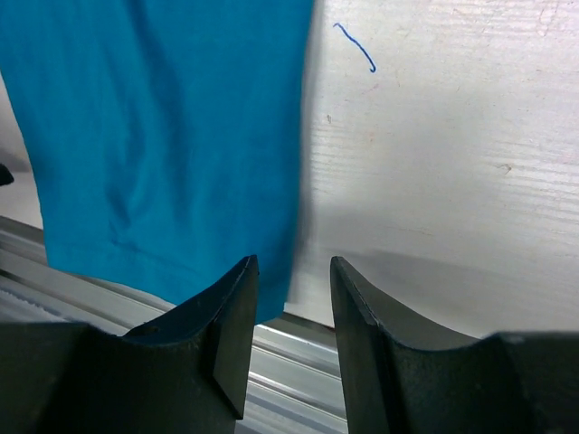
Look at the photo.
Prompt: how far away is the spot at column 381, row 419 from the camera in this shot
1: 7 cm
2: 15 cm
3: 33 cm
4: 3 cm
Response: 1: 7 cm

Prompt: how far away is the spot at column 127, row 329 from the camera in this shot
1: 11 cm
2: 17 cm
3: 40 cm
4: 26 cm
Response: 4: 26 cm

Prompt: how far away is the spot at column 213, row 413 from the camera in this shot
1: 2 cm
2: 14 cm
3: 7 cm
4: 4 cm
Response: 3: 7 cm

Prompt: how far away is the spot at column 36, row 100 from the camera in this shot
1: 21 cm
2: 40 cm
Response: 1: 21 cm

Prompt: how far away is the spot at column 489, row 323 from the camera in this shot
1: 7 cm
2: 15 cm
3: 3 cm
Response: 2: 15 cm

Prompt: how far away is the spot at column 349, row 353 from the camera in this shot
1: 60 cm
2: 33 cm
3: 10 cm
4: 18 cm
Response: 3: 10 cm

